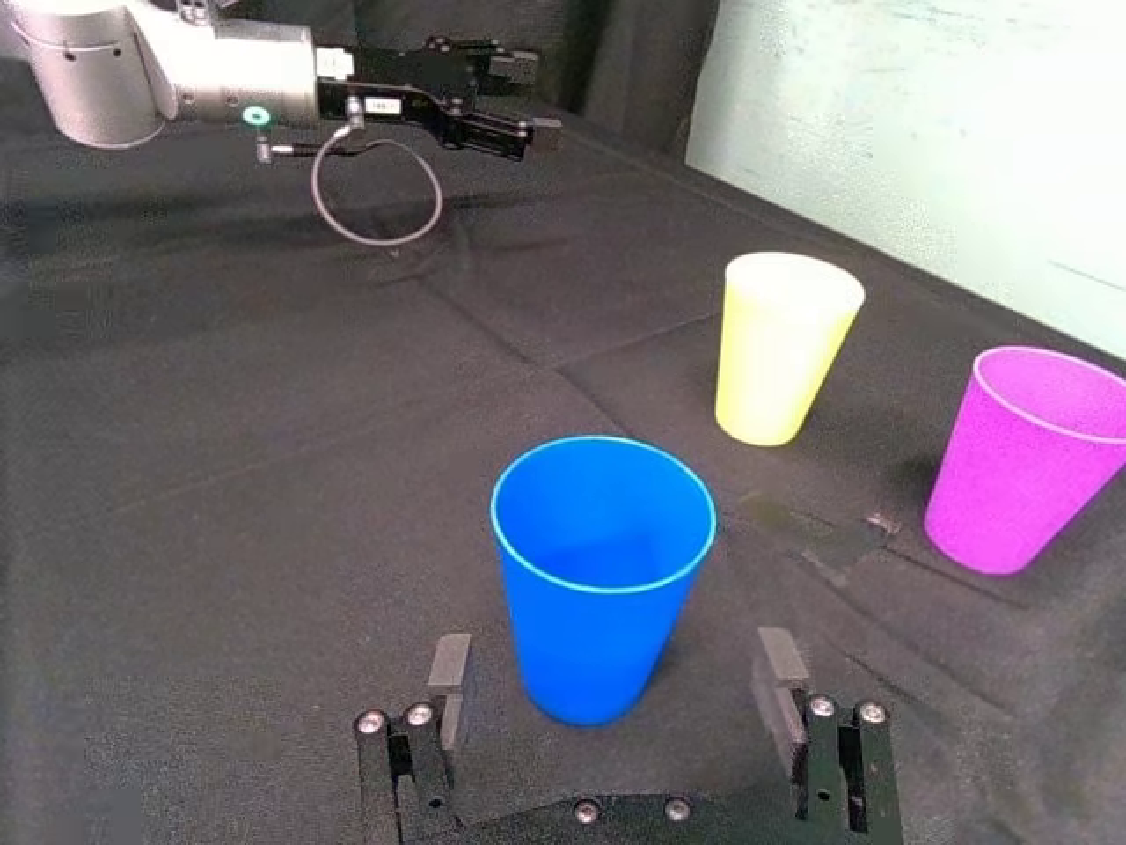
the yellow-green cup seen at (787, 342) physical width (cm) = 5.4
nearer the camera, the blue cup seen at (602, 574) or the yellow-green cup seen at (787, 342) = blue cup
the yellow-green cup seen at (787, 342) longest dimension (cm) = 9.6
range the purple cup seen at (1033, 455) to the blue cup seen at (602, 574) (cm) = 16.3
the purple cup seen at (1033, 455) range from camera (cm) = 25.1
